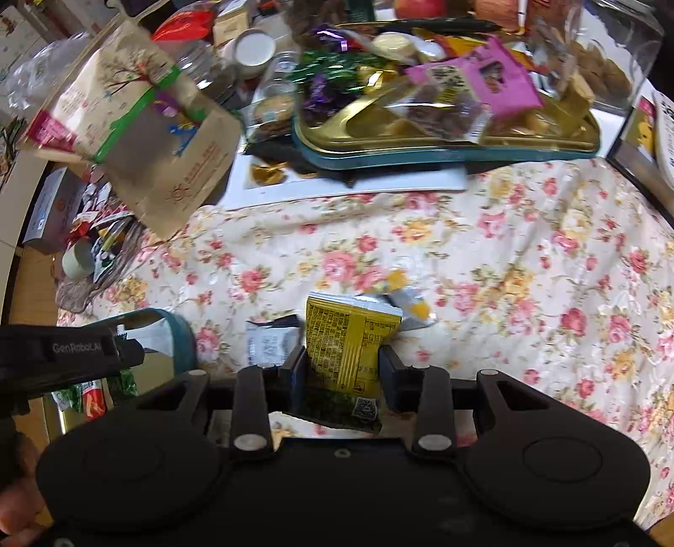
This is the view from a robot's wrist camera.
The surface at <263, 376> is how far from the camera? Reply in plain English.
It's roughly 3.6 inches from the lens.
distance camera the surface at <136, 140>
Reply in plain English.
Somewhere near 9.1 inches.
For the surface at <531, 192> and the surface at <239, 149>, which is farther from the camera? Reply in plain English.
The surface at <239, 149> sits farther back.
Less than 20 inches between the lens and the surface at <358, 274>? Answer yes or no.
yes
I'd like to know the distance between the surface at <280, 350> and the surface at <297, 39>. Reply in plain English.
Roughly 14.9 inches in a straight line.
